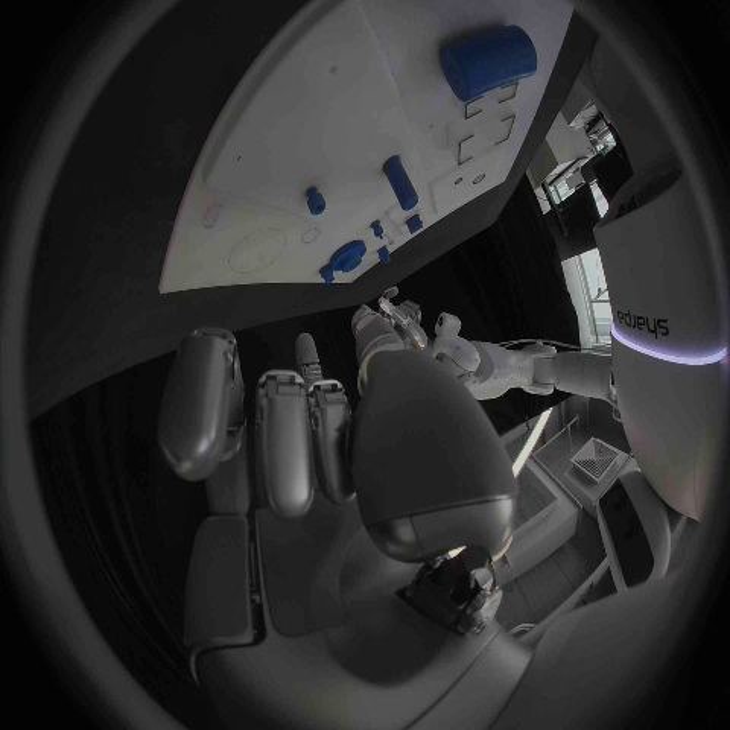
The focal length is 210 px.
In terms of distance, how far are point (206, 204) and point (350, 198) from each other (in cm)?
12.2

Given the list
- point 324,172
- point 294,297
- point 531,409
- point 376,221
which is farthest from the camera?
point 531,409

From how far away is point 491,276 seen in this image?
121.6 cm

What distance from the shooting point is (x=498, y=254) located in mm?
1184

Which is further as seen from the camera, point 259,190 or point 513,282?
point 513,282

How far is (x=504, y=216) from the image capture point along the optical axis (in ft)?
3.653

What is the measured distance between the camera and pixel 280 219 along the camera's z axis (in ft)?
0.529

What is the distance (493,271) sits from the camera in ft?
3.967

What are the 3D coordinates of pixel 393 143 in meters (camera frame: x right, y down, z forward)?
(0.025, -0.135, 0.120)

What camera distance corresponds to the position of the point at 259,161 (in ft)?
0.282

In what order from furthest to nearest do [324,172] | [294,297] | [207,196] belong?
1. [294,297]
2. [324,172]
3. [207,196]

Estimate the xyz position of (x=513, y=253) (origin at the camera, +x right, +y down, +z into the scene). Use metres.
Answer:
(1.121, -0.650, 1.162)

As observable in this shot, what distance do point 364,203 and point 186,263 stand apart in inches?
6.80

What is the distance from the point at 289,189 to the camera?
119 mm

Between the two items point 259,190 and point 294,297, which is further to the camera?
point 294,297

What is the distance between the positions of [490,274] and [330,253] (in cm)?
139.2

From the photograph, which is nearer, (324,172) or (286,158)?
(286,158)

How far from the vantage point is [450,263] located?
1.220m

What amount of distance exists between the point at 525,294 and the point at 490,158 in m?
1.480

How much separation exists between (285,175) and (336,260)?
0.184m

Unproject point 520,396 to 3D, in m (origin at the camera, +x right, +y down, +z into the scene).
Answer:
(1.135, 0.183, 1.171)

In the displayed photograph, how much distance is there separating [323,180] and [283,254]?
108 millimetres

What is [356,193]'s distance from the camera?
0.534ft
